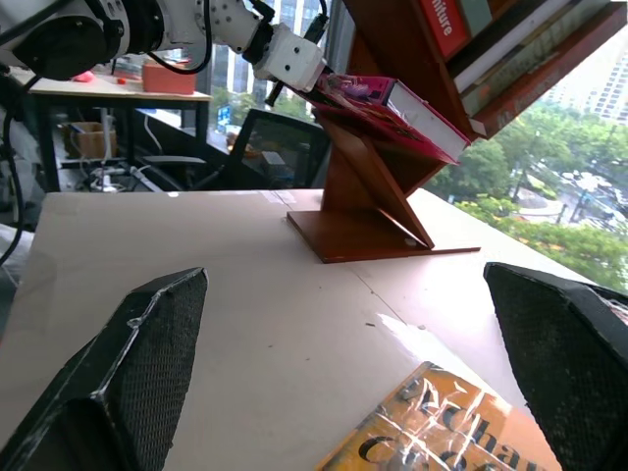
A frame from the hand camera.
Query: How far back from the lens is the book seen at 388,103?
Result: Roughly 32.9 centimetres.
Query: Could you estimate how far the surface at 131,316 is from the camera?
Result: About 7.0 centimetres.
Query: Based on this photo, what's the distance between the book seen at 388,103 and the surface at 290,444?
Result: Straight line: 27.3 centimetres.
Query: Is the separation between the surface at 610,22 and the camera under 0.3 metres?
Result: Nope
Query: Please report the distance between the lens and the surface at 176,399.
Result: Maybe 7.9 centimetres.
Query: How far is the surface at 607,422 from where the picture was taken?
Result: Somewhere near 6.1 centimetres.
